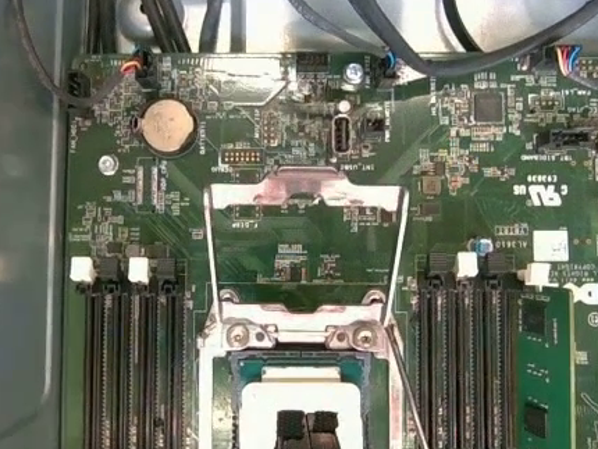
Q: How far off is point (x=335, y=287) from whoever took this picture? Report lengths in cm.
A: 20.9 centimetres
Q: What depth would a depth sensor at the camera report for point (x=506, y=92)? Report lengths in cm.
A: 21.5 centimetres
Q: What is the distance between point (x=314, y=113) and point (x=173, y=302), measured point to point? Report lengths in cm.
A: 9.0 centimetres
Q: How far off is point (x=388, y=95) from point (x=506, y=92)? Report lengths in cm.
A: 4.6 centimetres
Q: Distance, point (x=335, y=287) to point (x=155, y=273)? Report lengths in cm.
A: 6.7 centimetres
